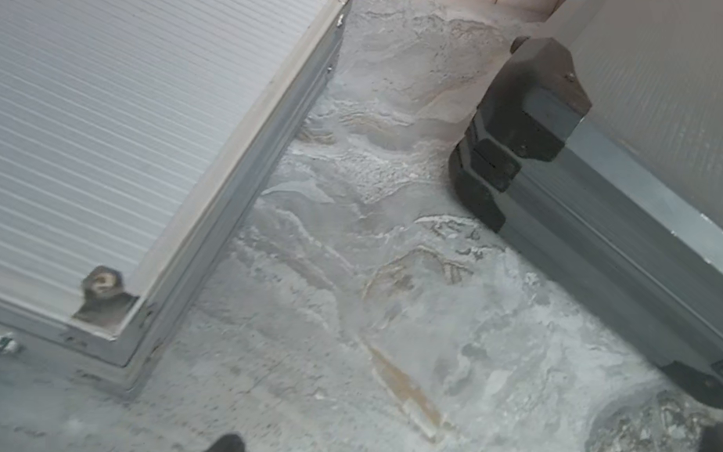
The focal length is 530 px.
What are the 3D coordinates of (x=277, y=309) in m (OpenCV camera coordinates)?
(-0.036, 0.035, 0.270)

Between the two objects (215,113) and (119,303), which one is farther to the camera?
(215,113)

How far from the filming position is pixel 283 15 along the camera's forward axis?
0.890 feet

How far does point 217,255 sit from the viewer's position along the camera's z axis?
0.265 m

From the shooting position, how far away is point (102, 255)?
20.1 cm

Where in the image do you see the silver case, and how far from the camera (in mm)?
[7, 63], 227 mm

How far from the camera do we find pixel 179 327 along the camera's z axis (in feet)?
0.838

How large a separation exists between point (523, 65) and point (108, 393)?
0.221 m

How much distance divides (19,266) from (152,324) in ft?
0.144

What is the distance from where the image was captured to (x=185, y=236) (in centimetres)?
21.0

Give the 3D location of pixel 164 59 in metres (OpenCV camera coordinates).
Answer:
(-0.081, -0.068, 0.243)

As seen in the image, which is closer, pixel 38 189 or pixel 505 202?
pixel 38 189

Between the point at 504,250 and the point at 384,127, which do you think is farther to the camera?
the point at 384,127

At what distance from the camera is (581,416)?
0.273 meters

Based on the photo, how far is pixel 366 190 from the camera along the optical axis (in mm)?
311

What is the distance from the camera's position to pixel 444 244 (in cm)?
30.4

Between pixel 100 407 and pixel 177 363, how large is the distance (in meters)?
0.028

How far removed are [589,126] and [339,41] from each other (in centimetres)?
15.7
